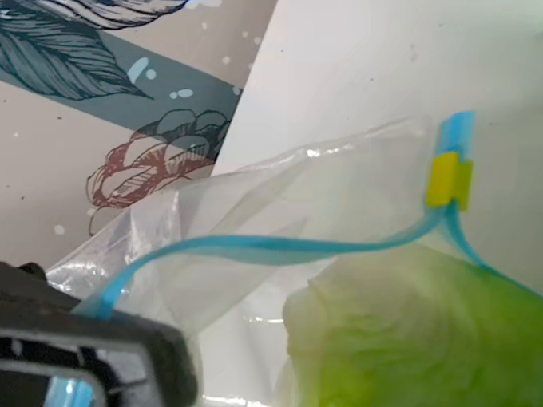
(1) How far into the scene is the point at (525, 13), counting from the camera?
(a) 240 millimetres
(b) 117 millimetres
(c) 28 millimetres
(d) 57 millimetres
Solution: a
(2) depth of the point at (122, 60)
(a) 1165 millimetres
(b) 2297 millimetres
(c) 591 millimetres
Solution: c
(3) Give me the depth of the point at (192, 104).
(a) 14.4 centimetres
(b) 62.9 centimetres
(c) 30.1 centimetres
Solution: b
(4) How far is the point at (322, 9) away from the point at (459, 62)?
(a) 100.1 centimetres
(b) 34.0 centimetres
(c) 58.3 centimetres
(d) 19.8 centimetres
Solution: d
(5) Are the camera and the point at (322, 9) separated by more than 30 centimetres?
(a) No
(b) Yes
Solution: b
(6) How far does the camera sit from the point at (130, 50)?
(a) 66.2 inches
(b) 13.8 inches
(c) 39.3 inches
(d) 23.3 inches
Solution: d
